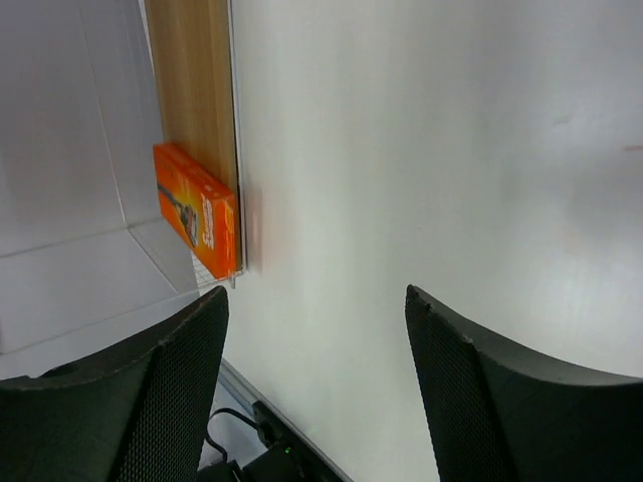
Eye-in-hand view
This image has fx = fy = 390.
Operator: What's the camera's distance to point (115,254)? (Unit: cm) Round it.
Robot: 59
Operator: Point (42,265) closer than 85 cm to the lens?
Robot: yes
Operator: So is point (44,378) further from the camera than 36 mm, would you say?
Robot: yes
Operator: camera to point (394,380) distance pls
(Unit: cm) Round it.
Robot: 30
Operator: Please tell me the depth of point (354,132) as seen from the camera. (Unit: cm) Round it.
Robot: 26
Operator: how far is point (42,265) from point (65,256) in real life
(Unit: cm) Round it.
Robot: 3
